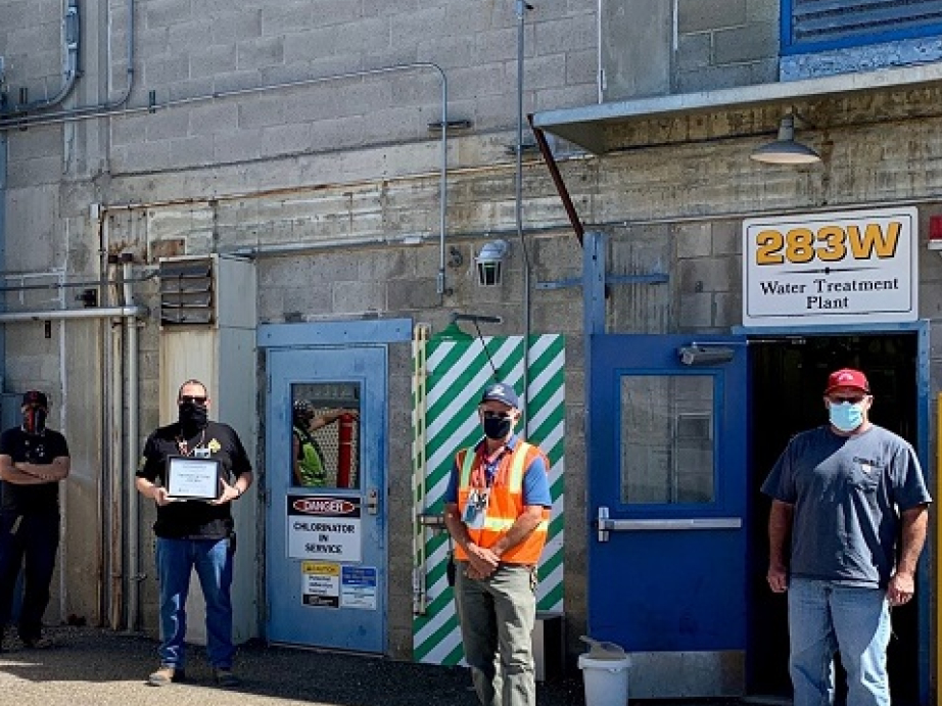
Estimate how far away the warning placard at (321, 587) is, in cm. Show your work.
Endpoints: (320, 561), (320, 607)
Physical size ~ 32.8 cm
Size in pixels = 607 - 561 = 46 px
Focal length ~ 1610 px
Depth = focal length * physical size / size in pixels = 1610 * 32.8 / 46 = 1148.0 cm
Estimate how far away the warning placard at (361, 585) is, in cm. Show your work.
Endpoints: (359, 565), (359, 609)
Physical size ~ 30.8 cm
Size in pixels = 609 - 565 = 44 px
Depth = focal length * physical size / size in pixels = 1610 * 30.8 / 44 = 1127.0 cm
